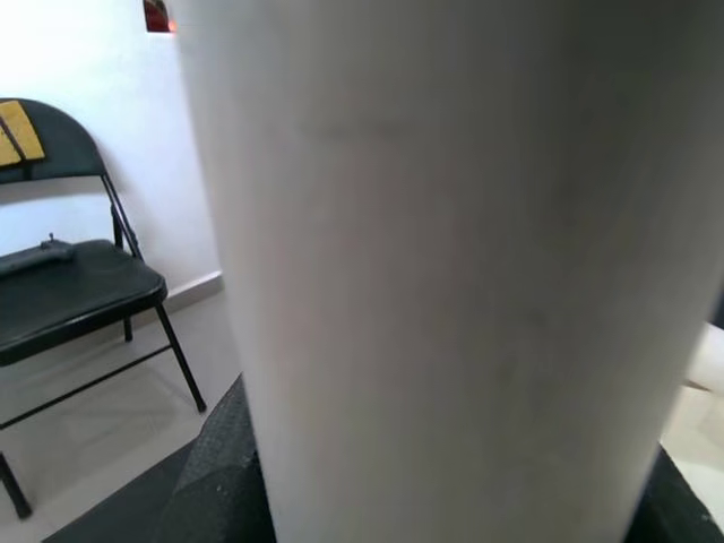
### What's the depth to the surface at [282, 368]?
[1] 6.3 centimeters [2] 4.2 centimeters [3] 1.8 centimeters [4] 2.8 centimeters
[1] 6.3 centimeters

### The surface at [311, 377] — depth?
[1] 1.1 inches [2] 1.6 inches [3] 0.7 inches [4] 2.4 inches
[4] 2.4 inches

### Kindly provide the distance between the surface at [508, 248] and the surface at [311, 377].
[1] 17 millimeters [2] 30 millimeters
[2] 30 millimeters

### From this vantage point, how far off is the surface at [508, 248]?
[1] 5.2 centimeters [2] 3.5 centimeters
[1] 5.2 centimeters

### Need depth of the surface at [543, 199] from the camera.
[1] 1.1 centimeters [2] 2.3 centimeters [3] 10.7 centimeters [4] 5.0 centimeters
[4] 5.0 centimeters

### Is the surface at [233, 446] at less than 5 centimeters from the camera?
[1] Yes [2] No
[2] No

